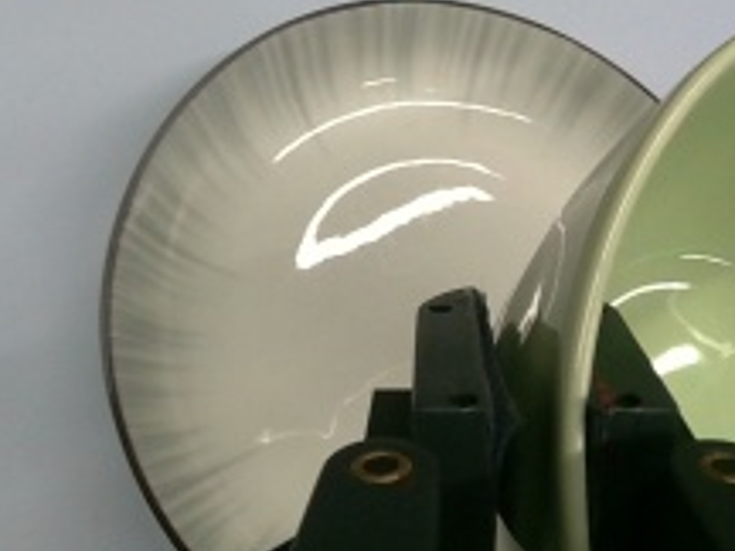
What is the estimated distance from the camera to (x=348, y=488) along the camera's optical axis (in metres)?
0.069

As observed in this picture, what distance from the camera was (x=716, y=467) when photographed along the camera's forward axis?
0.070 m

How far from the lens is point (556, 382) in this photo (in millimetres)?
80

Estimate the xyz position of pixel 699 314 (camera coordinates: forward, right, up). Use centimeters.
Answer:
(17.8, 8.3, -1.0)

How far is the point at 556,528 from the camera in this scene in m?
0.075

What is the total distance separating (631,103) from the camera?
0.334m

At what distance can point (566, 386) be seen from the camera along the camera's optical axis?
79 millimetres

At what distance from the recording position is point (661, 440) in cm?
7.3

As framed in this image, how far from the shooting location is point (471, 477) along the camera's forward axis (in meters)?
0.077

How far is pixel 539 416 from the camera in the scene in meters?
0.083
